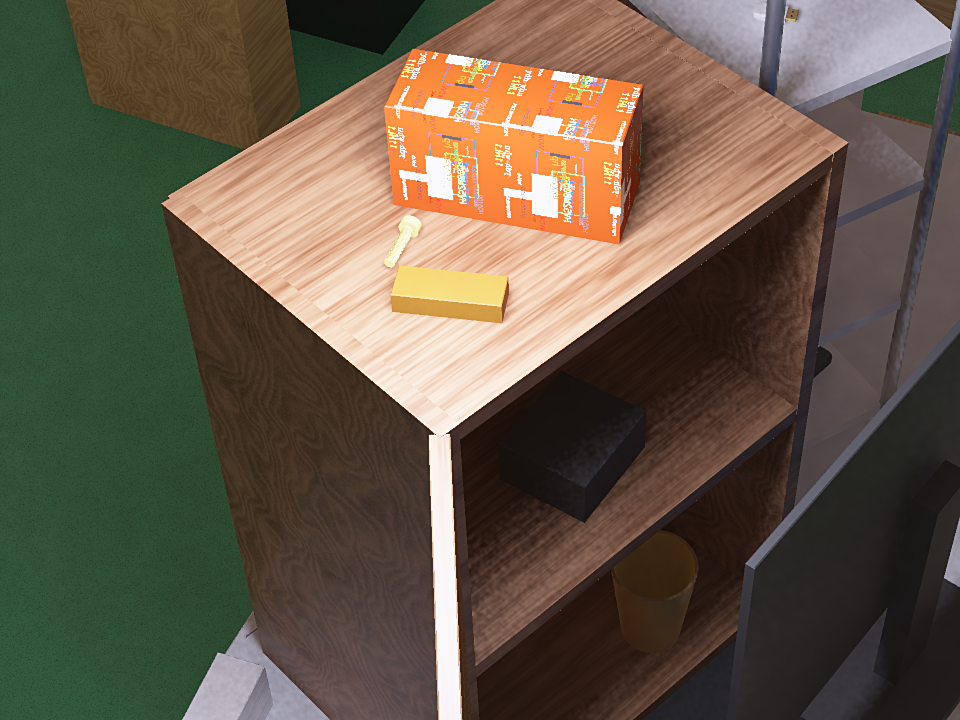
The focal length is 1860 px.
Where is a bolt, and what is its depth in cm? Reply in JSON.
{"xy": [407, 232], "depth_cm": 132.8}
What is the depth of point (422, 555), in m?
1.35
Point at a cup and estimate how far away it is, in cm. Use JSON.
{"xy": [655, 579], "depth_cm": 179.8}
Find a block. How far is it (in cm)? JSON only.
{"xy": [450, 294], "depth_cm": 127.5}
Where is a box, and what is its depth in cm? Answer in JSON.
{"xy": [572, 445], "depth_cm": 152.2}
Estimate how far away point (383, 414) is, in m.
1.27
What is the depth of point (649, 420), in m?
1.60
